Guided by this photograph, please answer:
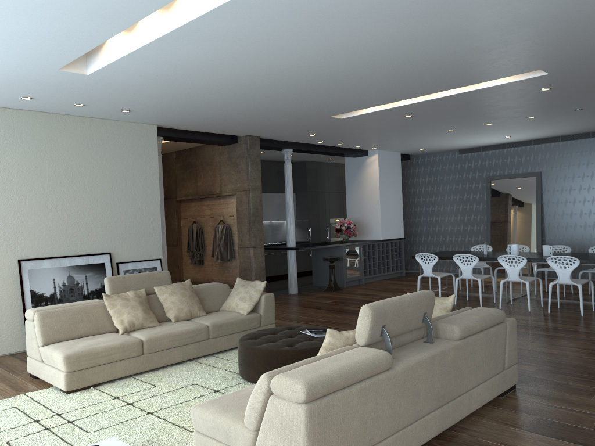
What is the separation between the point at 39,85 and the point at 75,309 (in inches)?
92.9

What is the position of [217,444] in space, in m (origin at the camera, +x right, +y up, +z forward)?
(-0.46, -1.29, 2.99)

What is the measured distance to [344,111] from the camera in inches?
288

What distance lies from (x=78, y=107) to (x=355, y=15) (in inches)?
160

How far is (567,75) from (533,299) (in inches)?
160

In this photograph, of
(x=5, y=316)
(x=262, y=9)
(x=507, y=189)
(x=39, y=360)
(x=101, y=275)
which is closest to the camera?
(x=262, y=9)

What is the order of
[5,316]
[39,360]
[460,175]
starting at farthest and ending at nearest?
1. [460,175]
2. [5,316]
3. [39,360]

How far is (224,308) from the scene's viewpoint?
20.8ft

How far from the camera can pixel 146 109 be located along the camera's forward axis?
21.9 ft

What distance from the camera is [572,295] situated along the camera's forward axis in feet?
28.7

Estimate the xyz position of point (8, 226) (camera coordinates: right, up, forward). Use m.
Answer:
(-3.51, -0.04, 6.26)

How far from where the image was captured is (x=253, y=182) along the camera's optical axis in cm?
906

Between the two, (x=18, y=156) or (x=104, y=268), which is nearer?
(x=18, y=156)

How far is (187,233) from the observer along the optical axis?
10617mm

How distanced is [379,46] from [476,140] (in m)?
7.06

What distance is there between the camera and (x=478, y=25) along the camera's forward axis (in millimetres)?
4180

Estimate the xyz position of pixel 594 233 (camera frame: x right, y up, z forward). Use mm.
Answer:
(5975, -216, 10359)

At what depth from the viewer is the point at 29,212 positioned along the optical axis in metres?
6.44

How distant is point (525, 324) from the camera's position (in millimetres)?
6660

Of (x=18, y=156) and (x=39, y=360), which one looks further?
(x=18, y=156)

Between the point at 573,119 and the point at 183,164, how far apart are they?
7.24 metres

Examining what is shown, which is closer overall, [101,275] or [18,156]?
[18,156]

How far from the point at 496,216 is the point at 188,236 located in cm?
683
